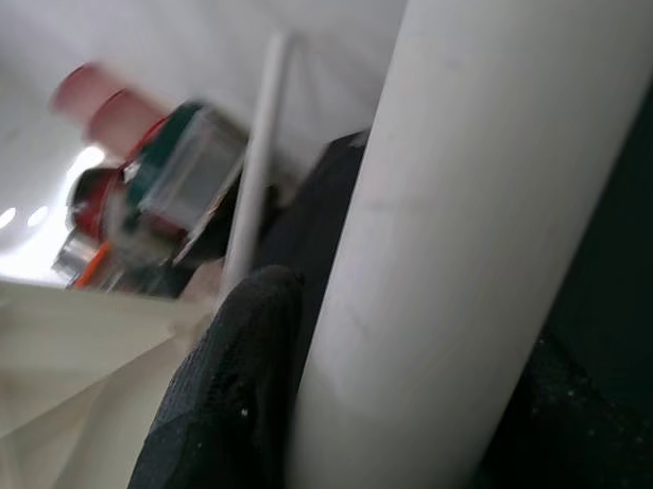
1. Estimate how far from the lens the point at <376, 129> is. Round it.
6 cm.
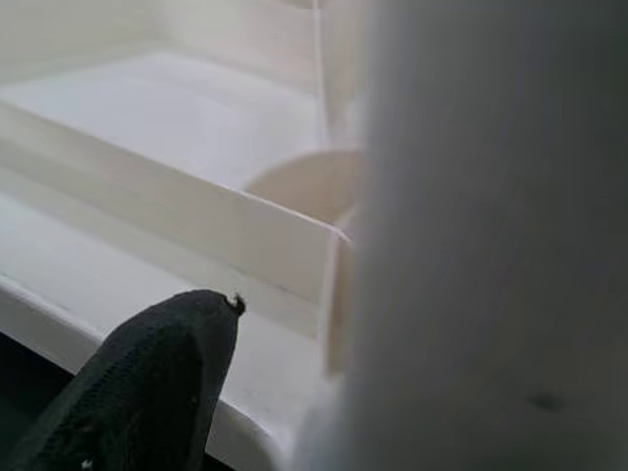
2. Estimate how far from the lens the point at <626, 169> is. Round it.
7 cm.
